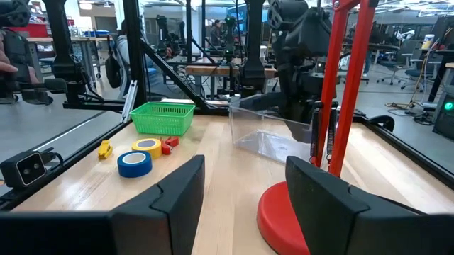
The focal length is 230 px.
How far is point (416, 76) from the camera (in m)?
3.92
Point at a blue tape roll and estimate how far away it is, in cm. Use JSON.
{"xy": [135, 160], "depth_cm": 43.7}
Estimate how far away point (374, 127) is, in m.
0.66
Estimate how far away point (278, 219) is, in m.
0.29
